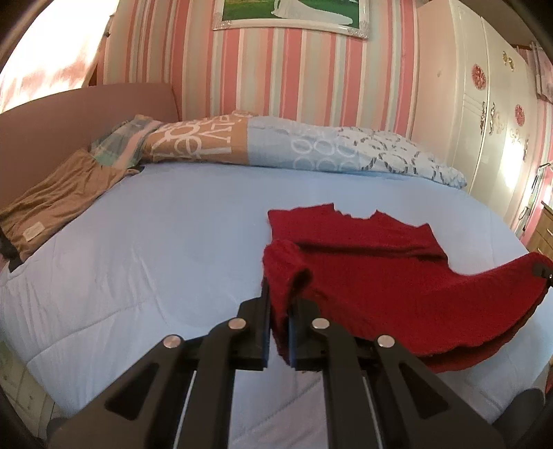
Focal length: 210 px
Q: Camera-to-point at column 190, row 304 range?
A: 295 mm.
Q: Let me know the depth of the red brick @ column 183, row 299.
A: No red brick in view, so I can't say.
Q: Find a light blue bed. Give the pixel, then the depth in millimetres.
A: column 166, row 242, 419 mm
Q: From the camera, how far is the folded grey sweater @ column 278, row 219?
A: This image doesn't seem to have a folded grey sweater in it.
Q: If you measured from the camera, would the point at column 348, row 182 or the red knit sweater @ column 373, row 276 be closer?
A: The red knit sweater @ column 373, row 276.
